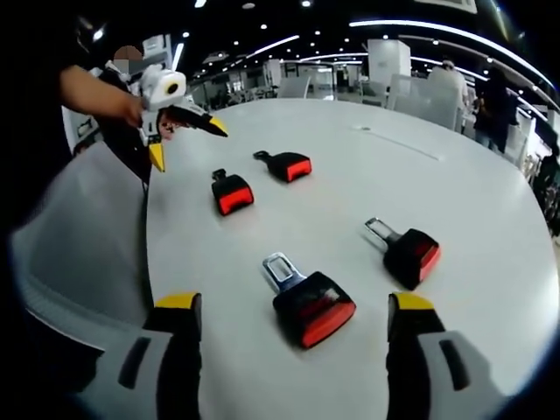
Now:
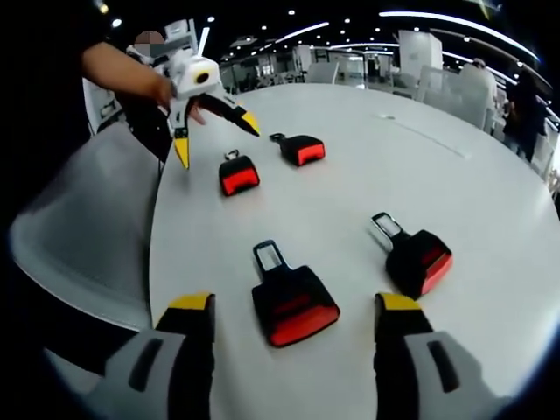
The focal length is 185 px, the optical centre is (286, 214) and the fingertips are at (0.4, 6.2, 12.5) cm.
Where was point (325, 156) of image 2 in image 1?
[311, 171]
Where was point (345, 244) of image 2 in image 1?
[343, 249]
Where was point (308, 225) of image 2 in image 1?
[308, 236]
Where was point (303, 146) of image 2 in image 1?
[291, 163]
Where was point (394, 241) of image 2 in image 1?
[388, 242]
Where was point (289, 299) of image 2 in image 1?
[311, 302]
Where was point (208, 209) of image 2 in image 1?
[208, 230]
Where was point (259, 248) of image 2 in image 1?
[268, 262]
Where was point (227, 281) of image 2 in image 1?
[240, 296]
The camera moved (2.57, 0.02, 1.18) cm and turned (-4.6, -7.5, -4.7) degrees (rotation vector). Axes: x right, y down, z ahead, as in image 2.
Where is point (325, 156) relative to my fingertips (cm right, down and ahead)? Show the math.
Match in image 1: (311, 171)
Lens distortion: small
Without the rotation = (311, 171) rotated by (4.6, 7.5, 4.7) degrees = (341, 157)
Disparity in x = 341 - 325 = 16 px
Pixels from centre = 341 - 286 = 55 px
Depth = (focal length * move right - pixels from centre * move ahead) / disparity = (185 * 2.57 - 55 * 1.18) / 16 = (475.45 - 64.9) / 16 = 410.55 / 16 = 25.7 cm
Right of the camera: about 5.5 cm
Down from the camera: about -8.5 cm
Offset = (right, down, depth) - fingertips = (5.5, -8.5, 25.7) - (0.4, 6.2, 12.5) = (5.1, -14.7, 13.2) cm
Would closing now pinch that exact spot? no
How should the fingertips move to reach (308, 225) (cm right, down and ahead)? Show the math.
Match in image 1: (308, 236)
Lens distortion: small
Without the rotation = (308, 236) rotated by (4.6, 7.5, 4.7) degrees = (332, 224)
Disparity in x = 332 - 308 = 24 px
Pixels from centre = 332 - 286 = 46 px
Depth = (focal length * move right - pixels from centre * move ahead) / disparity = (185 * 2.57 - 46 * 1.18) / 24 = (475.45 - 54.28) / 24 = 421.17 / 24 = 17.5 cm
Right of the camera = (x - centre x) * depth / focal length = (308 - 286) * 17.5 / 185 = 2.1 cm
Down from the camera = (y - centre y) * depth / focal length = (225 - 214) * 17.5 / 185 = 1.0 cm
Offset = (right, down, depth) - fingertips = (2.1, 1.0, 17.5) - (0.4, 6.2, 12.5) = (1.7, -5.2, 5.0) cm
Would closing now pinch that exact spot? no
